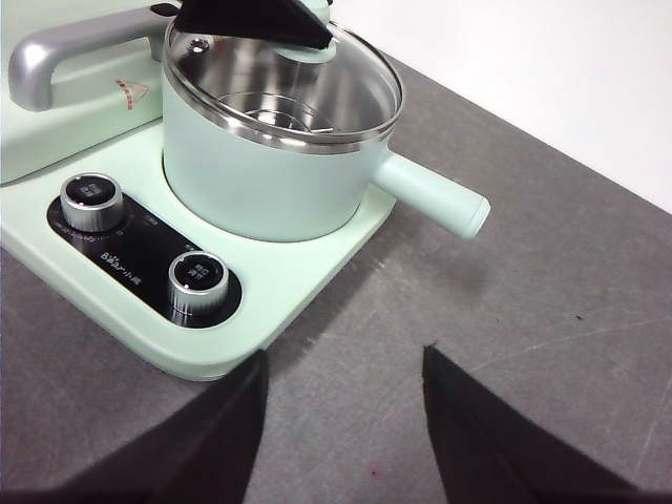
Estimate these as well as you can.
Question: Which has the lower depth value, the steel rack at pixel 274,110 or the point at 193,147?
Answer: the point at 193,147

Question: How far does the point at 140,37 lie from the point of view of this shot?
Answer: 13.0 inches

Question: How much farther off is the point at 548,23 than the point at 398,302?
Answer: 7.7 inches

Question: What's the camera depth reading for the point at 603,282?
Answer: 19.3 inches

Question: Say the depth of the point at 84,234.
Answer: 11.1 inches

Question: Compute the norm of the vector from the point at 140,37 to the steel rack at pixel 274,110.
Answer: 4.0 inches

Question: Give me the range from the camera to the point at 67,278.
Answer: 10.5 inches

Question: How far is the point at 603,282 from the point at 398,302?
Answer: 9.5 inches

